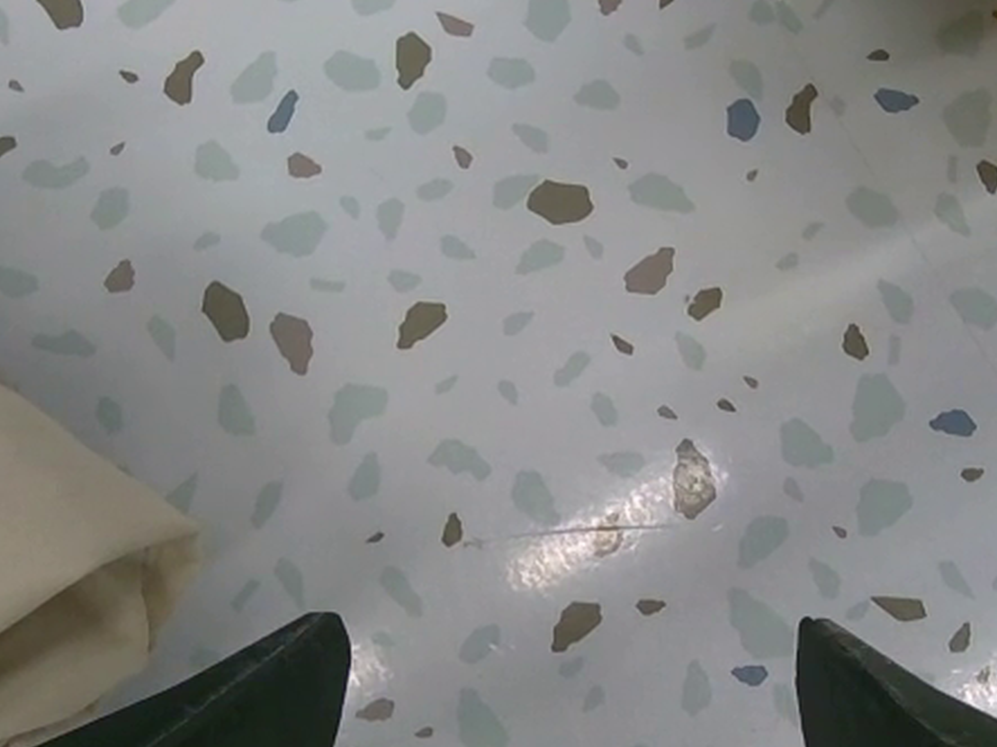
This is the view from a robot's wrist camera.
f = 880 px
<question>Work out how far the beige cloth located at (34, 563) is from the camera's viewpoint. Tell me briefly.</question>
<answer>Around 5 inches.</answer>
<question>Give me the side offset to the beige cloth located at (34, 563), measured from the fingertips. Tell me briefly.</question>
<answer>3 inches to the left, more or less.</answer>
